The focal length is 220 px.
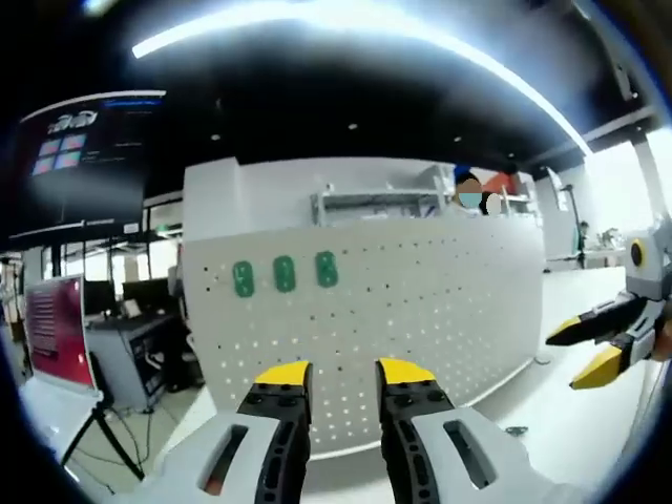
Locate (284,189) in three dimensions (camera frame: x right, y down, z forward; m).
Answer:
(-0.726, -0.867, 2.728)

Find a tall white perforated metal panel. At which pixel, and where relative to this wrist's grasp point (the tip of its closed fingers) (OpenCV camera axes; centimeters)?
[399,305], offset (8.4, 1.6, 17.0)

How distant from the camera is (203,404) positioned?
0.40 m

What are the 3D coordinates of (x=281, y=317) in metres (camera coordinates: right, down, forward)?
(-0.072, 0.075, 0.262)

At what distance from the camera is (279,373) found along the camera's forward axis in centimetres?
9.1

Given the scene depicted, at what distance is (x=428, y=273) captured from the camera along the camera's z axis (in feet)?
1.01

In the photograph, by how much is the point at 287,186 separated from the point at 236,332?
274.2 centimetres

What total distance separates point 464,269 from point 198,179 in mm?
3119

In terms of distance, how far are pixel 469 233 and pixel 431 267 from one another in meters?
0.10

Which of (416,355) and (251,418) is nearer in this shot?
(251,418)

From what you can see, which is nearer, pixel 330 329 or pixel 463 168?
pixel 330 329

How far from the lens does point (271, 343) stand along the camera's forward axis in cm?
25.7

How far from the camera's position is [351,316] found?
0.28m

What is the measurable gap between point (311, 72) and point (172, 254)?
3.09 meters

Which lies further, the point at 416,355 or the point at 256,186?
the point at 256,186

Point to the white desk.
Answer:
[567, 419]

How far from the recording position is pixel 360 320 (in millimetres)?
282

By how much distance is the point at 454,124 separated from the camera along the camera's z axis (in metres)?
2.33

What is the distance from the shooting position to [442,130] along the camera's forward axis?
246.7 cm

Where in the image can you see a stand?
(59, 330)
